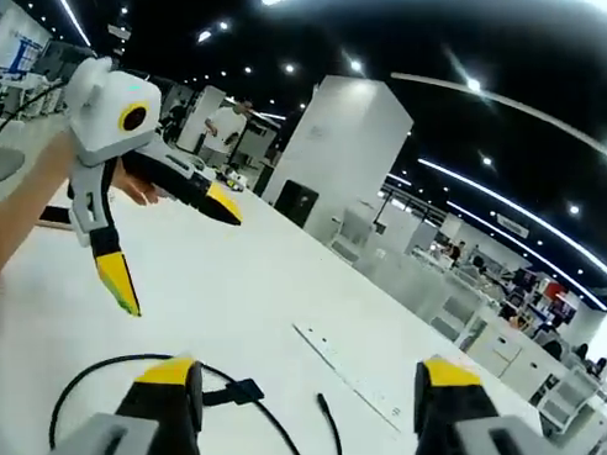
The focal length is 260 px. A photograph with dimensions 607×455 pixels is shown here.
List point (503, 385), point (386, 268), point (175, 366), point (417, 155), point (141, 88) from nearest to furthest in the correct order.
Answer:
point (175, 366) < point (141, 88) < point (503, 385) < point (386, 268) < point (417, 155)

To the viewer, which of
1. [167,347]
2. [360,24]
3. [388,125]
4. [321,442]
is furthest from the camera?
[388,125]

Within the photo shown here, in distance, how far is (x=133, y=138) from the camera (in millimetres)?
179

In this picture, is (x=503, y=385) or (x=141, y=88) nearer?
(x=141, y=88)

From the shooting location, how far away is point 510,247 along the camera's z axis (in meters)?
4.518

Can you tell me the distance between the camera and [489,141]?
2910mm

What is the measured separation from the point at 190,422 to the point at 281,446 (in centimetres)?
24.2

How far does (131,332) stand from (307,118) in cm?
369.5

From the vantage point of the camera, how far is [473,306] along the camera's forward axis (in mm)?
1725

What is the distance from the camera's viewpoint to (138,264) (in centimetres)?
40.5

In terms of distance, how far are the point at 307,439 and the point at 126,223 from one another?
22.16 inches

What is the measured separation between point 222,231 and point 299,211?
2250 millimetres

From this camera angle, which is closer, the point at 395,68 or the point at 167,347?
the point at 167,347

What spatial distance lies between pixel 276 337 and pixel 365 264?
83.9 centimetres

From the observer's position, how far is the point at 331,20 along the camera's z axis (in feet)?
7.624

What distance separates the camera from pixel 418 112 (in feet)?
11.341

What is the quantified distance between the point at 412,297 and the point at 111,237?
1066mm

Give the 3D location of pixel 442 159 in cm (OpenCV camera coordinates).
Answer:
(270.0, -134.9, 444.7)

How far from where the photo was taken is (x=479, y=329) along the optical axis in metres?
1.670

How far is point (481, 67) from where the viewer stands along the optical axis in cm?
178.1

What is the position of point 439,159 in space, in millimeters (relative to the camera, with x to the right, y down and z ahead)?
(2682, -1364, 4517)

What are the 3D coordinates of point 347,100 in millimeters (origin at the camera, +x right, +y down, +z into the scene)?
(573, -1687, 3118)

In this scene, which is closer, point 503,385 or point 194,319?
point 194,319
